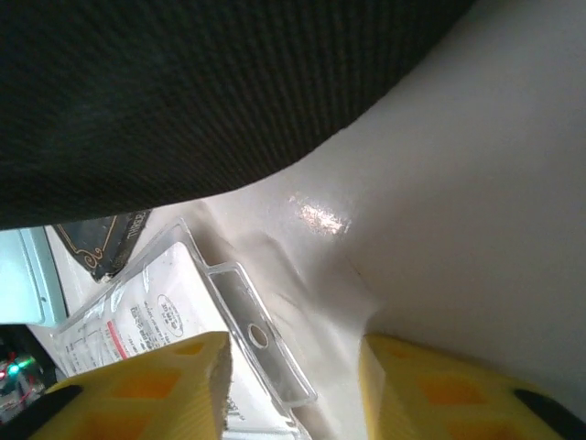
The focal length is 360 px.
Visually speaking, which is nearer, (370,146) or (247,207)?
(370,146)

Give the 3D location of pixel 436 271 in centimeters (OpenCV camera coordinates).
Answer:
(3.1, 1.1, 7.5)

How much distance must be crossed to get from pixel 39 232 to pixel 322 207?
0.675ft

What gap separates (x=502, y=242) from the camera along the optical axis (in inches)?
2.59

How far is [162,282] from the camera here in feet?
0.453

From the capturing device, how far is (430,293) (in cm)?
7.7

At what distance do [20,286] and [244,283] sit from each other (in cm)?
19.5

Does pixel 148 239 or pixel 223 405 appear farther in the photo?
pixel 148 239

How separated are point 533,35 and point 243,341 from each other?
114mm

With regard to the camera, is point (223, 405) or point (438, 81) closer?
point (438, 81)

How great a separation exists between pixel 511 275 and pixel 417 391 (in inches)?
1.09

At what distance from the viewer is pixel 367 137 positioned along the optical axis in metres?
0.075

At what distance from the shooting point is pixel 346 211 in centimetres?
8.4

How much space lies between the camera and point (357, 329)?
9.3 cm

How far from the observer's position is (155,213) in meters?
0.133

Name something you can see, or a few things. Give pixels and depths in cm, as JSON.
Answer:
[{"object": "table", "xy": [439, 183], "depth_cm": 6.9}, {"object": "packet", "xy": [156, 316], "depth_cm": 14.8}, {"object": "black book", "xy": [101, 240], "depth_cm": 14.7}]

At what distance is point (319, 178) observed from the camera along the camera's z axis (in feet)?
0.282

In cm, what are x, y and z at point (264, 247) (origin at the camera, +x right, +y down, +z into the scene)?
(-0.8, 0.9, 10.5)
